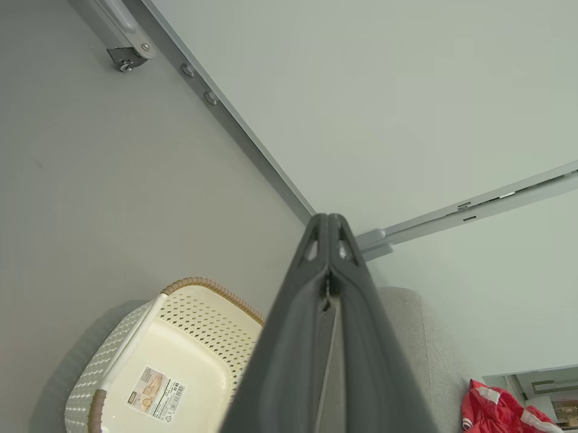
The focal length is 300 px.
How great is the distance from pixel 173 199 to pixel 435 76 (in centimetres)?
62.0

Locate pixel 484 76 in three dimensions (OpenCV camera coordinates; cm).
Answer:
(41.7, -30.1, 57.2)

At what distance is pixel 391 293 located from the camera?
2.357ft

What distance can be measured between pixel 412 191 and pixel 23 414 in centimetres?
84.8

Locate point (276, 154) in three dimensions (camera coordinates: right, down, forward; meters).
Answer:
(-0.033, -0.175, 0.824)

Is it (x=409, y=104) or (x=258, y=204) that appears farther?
(x=258, y=204)

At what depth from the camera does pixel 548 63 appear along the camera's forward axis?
1.721 ft

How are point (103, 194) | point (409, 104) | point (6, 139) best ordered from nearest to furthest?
1. point (6, 139)
2. point (103, 194)
3. point (409, 104)

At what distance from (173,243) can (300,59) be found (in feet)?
1.575

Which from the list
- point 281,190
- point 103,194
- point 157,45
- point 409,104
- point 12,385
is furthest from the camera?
point 281,190

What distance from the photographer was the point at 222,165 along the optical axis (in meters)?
0.786

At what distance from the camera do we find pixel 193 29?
66.8cm

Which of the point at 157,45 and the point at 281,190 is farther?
the point at 281,190

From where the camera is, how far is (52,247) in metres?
0.452

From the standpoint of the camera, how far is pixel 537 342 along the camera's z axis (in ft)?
3.512

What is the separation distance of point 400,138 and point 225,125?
0.483 m

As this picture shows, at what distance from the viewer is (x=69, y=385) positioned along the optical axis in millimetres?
416

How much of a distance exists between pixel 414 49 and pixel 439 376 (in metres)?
0.668

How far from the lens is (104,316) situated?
47.4 centimetres

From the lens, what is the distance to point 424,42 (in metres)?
0.564

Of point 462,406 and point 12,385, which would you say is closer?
point 12,385

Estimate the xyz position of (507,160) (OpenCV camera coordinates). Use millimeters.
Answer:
(541, -140, 670)

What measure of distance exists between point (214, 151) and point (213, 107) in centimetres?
14.9
